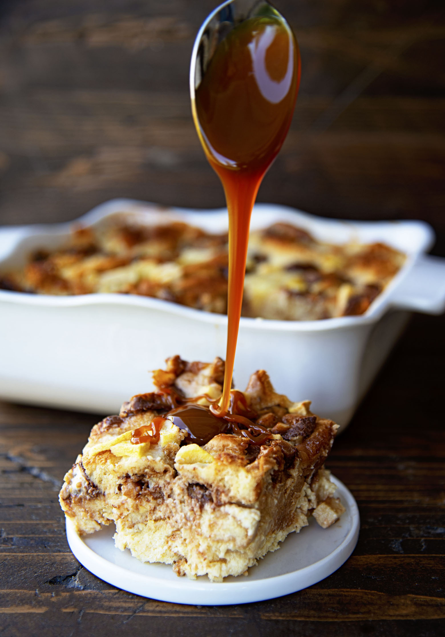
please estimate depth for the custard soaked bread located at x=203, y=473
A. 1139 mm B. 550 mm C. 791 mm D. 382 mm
D
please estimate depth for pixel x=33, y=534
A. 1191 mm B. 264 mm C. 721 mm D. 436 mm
D
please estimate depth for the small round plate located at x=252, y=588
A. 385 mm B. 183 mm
A
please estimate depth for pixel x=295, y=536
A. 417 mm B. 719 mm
A
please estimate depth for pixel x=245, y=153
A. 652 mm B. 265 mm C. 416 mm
C
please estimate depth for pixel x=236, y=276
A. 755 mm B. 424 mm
B
